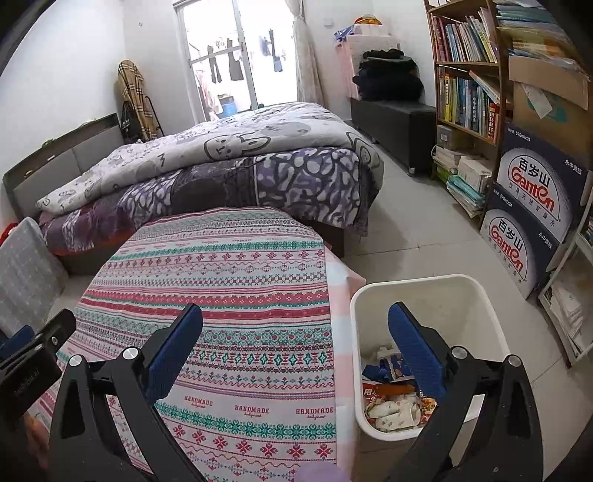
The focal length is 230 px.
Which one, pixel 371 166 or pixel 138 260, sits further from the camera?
pixel 371 166

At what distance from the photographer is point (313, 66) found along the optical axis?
5.996ft

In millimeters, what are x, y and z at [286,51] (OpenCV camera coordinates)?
(-115, -2114, 1873)

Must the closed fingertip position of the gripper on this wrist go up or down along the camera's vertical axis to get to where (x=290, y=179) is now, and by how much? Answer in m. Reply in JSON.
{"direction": "up", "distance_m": 0.194}

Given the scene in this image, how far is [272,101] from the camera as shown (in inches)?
89.80

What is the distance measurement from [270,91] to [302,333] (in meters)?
2.69

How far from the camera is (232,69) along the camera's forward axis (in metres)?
2.00

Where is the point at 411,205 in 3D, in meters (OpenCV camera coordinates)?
(0.525, -0.167, 0.948)

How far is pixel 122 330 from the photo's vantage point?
304 mm

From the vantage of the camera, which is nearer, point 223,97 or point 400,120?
point 400,120

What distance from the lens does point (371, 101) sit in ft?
4.67

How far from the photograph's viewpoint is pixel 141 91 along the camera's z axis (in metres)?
1.80

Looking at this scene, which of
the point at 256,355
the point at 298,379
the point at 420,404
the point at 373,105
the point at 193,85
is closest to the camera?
the point at 298,379

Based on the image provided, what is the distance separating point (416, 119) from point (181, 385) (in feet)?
4.32

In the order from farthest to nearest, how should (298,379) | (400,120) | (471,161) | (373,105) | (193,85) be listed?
(193,85)
(373,105)
(400,120)
(471,161)
(298,379)

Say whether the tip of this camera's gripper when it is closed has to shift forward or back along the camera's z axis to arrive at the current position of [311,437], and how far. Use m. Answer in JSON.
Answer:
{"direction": "forward", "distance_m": 0.045}

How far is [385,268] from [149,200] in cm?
78.4

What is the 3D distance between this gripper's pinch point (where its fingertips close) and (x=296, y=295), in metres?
0.21

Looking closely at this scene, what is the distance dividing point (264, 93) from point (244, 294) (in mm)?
2611

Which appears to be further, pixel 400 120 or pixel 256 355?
pixel 400 120

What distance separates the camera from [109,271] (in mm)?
444

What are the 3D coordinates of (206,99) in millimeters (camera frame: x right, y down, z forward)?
(-1086, -1717, 2212)

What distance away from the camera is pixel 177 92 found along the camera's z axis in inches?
78.87

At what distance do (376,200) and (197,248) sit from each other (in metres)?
0.84

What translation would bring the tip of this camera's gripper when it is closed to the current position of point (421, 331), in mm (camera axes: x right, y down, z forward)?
(51, 1, -49)

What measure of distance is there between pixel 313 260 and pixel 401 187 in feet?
3.04

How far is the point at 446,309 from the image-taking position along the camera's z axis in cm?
32.1
